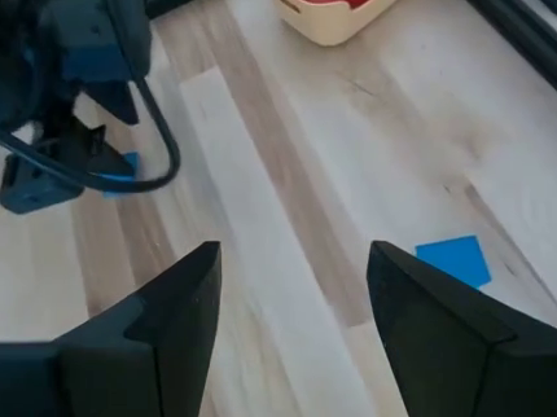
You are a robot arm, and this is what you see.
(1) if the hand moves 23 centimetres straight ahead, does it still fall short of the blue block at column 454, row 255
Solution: no
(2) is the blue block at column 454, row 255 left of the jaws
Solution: no
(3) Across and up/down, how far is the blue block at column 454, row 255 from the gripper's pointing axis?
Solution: 11.4 centimetres right and 7.7 centimetres down
